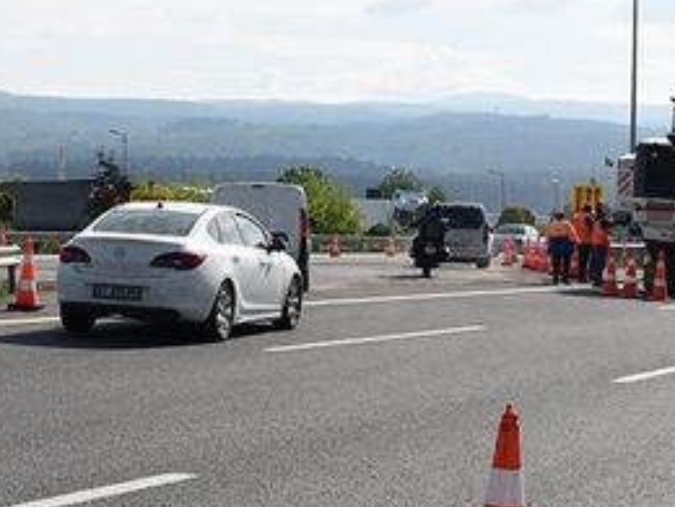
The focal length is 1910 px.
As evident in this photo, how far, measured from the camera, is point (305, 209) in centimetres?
3374

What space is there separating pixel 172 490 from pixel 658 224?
92.4 ft

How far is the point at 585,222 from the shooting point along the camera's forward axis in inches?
1543

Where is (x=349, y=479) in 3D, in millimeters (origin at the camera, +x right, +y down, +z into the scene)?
(62, 1233, 10440)

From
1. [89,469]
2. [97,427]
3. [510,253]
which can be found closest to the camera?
[89,469]

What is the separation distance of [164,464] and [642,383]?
23.5 ft

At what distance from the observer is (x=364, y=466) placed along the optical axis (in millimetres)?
10987

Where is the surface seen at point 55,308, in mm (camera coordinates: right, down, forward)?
(-3618, 702, 24341)

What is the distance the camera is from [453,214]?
53.3m

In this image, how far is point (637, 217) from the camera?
1478 inches

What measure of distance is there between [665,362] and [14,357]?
6.55m

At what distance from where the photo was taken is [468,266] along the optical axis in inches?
2219

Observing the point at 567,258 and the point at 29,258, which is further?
the point at 567,258

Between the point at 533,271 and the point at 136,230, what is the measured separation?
102 feet

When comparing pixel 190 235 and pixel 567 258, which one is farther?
pixel 567 258

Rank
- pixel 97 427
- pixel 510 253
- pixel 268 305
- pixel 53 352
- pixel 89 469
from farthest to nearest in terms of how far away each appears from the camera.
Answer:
pixel 510 253
pixel 268 305
pixel 53 352
pixel 97 427
pixel 89 469

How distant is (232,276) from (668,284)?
19.3 meters

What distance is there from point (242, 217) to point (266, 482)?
11.4 metres

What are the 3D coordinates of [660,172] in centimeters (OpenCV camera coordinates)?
(617, -154, 3711)

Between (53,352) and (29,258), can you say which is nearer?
(53,352)

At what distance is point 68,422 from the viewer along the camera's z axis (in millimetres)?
12432

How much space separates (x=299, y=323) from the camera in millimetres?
23469

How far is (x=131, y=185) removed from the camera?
67.7 metres
